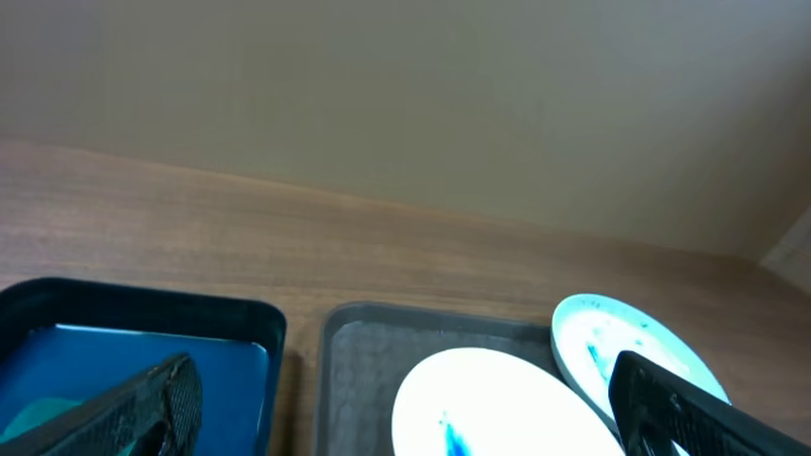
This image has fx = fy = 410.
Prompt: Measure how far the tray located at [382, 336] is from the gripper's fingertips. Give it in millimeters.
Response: approximately 297 millimeters

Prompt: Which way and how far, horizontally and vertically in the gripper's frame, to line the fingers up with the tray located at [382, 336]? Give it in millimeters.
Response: left: 23 millimeters, then down: 187 millimeters

